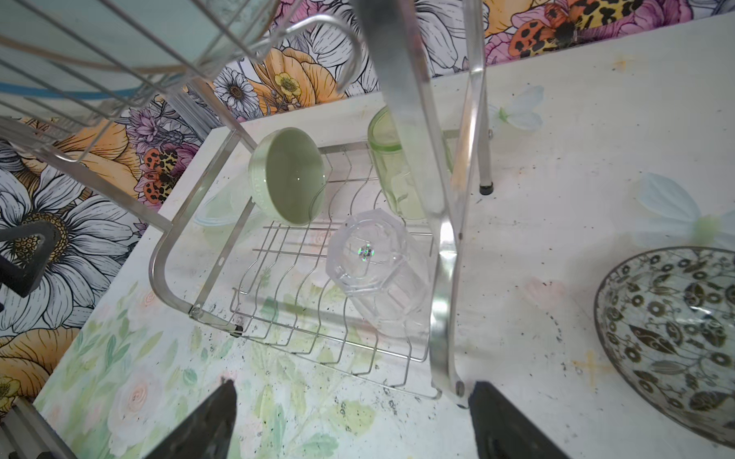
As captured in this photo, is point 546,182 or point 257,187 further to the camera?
point 546,182

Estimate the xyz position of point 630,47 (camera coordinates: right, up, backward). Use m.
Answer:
(0.343, 0.222, -0.388)

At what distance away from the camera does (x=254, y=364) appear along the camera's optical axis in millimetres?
350

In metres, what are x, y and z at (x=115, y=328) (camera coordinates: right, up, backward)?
(-0.494, -0.181, -0.503)

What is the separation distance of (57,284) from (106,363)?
0.25 metres

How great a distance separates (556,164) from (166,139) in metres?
0.91

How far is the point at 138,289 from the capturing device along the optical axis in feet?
1.77

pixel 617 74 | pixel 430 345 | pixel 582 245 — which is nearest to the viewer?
pixel 430 345

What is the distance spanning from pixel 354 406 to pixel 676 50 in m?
0.54

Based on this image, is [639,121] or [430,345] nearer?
[430,345]

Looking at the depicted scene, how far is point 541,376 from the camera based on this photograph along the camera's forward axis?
242 millimetres

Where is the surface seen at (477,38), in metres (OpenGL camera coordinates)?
(0.084, 0.138, -0.223)

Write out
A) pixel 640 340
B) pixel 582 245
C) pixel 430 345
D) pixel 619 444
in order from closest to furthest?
pixel 430 345 → pixel 619 444 → pixel 640 340 → pixel 582 245

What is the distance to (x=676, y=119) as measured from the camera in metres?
0.32

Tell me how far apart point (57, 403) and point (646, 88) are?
1011mm

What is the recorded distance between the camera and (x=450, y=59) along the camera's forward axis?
514 mm

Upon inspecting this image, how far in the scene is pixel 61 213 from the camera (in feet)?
1.85

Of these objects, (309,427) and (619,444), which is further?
(309,427)

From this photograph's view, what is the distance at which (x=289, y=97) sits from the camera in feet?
2.24

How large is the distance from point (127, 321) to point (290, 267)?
37.3 cm

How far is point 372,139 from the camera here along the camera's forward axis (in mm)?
262

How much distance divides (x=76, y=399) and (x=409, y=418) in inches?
23.44

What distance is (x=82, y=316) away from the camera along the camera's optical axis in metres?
0.59
